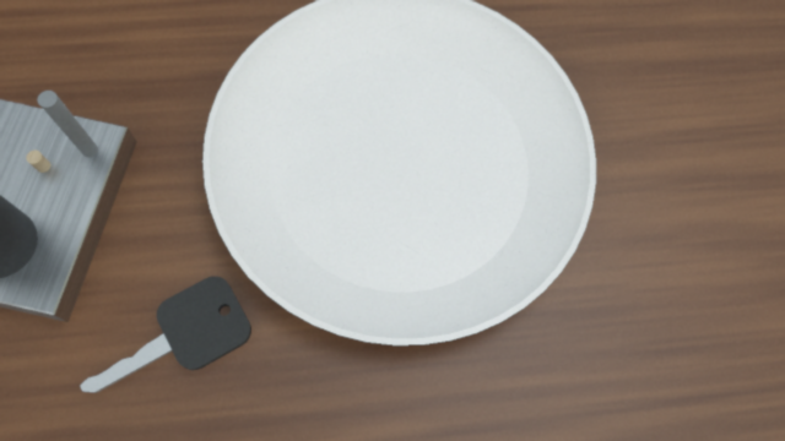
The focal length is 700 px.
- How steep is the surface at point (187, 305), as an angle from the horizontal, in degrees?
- 0 degrees.
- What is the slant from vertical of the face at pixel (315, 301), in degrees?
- 54 degrees.
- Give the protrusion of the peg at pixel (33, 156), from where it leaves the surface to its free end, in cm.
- 0.7 cm.
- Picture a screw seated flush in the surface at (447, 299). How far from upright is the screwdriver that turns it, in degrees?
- 28 degrees.
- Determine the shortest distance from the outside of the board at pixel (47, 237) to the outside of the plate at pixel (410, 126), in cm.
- 2.9 cm.
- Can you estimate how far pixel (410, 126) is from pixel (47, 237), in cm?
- 13.1 cm.
